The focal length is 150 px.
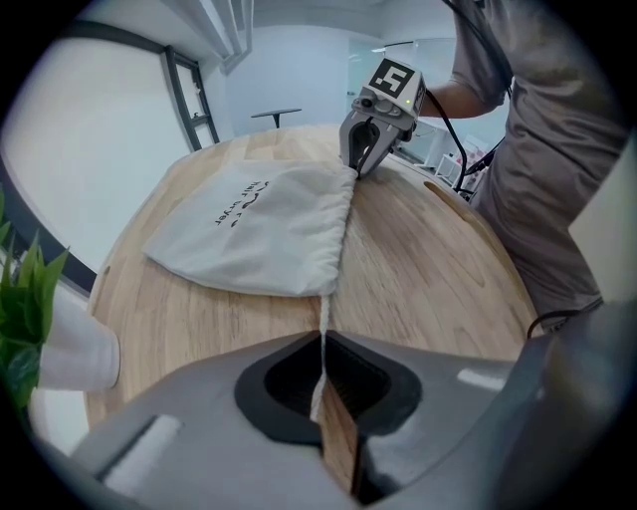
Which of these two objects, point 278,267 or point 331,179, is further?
point 331,179

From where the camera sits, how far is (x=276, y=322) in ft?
0.376

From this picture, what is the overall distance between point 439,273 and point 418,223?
0.077 m

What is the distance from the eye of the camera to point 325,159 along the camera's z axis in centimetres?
29.5

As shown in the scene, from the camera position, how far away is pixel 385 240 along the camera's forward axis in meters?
0.163

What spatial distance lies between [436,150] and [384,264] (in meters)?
3.002

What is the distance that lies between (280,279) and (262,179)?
0.198 metres

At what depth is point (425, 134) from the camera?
1837 millimetres

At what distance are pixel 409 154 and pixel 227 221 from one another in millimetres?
3393

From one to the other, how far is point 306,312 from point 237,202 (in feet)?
0.595

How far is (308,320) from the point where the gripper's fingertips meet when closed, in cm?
1.9

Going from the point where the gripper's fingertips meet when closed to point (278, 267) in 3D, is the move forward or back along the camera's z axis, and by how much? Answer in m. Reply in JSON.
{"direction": "forward", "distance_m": 0.027}

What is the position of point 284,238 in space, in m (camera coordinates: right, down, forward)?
(-0.039, -0.019, 0.156)

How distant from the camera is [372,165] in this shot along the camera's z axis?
212 millimetres

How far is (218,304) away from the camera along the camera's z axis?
0.121 meters

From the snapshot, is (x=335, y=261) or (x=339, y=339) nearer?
(x=339, y=339)

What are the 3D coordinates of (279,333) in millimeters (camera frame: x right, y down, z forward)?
(-33, 61, 109)

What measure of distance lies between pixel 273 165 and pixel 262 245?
217 millimetres

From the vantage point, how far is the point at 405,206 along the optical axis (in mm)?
201

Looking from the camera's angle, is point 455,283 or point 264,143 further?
point 264,143

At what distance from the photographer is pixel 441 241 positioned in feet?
0.535

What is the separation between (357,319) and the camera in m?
0.116

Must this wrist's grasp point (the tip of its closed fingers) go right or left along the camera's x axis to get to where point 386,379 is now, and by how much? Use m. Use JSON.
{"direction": "right", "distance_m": 0.020}

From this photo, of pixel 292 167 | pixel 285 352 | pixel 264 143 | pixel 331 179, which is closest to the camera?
pixel 285 352

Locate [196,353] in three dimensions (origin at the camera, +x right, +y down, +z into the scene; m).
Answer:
(-0.108, 0.084, 0.094)

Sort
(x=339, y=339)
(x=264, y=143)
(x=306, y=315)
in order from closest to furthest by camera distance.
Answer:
(x=339, y=339), (x=306, y=315), (x=264, y=143)

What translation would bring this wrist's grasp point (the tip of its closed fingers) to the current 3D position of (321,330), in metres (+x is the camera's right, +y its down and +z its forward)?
(-0.007, 0.005, 0.002)
